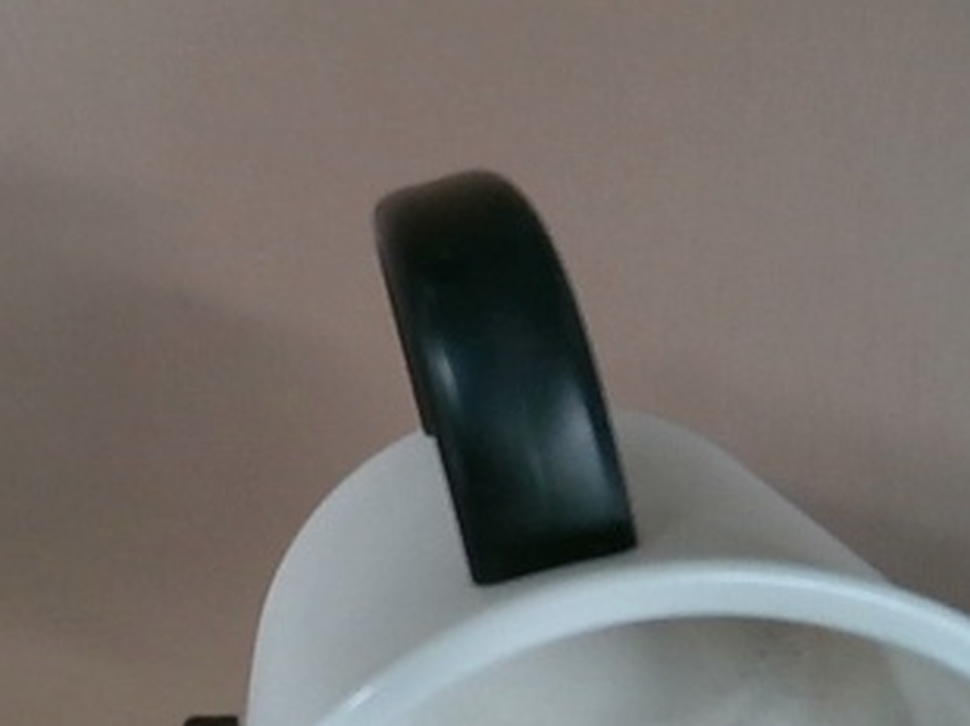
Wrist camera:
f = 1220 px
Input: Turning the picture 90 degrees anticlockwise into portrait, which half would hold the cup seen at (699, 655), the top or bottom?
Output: top
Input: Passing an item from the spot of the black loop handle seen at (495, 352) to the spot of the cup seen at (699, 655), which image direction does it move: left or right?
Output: right
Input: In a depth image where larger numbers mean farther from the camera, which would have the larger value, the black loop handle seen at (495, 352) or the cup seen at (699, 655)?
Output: the cup
